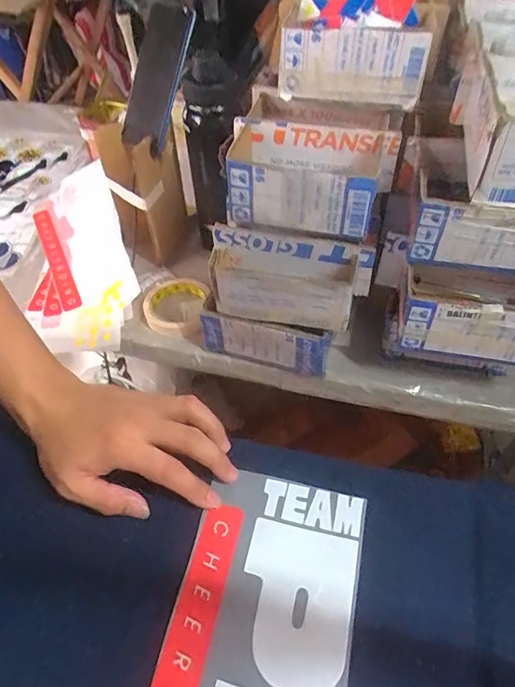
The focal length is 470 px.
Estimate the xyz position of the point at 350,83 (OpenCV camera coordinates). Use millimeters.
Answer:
(99, -275, 502)

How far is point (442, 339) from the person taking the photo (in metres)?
0.496

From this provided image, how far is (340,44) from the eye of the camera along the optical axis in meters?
0.474

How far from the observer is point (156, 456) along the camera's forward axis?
35.2 cm

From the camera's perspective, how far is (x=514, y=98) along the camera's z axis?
0.459 m

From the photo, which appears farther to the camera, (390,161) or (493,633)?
(390,161)

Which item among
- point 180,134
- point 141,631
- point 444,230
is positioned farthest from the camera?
point 180,134

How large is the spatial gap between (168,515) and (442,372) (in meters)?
0.388

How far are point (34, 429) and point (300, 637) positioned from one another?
24.3 cm

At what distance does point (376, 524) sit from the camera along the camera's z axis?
34.8cm

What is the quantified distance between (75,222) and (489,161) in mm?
643

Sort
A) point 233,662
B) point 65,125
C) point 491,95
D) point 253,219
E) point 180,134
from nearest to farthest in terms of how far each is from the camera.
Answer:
point 233,662
point 491,95
point 253,219
point 180,134
point 65,125

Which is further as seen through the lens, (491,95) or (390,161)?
(390,161)

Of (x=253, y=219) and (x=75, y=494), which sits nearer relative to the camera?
(x=75, y=494)

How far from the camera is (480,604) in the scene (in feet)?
1.019

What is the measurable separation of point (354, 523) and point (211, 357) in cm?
32.7

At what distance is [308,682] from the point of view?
0.954 feet

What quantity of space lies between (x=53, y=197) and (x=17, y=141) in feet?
0.840

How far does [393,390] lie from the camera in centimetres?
58.6

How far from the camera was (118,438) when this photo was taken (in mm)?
351

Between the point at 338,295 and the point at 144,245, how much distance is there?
35.0cm

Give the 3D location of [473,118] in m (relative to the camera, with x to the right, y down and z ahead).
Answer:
(0.203, -0.212, 0.446)

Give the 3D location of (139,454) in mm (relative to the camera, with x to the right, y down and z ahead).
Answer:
(-87, 82, 349)
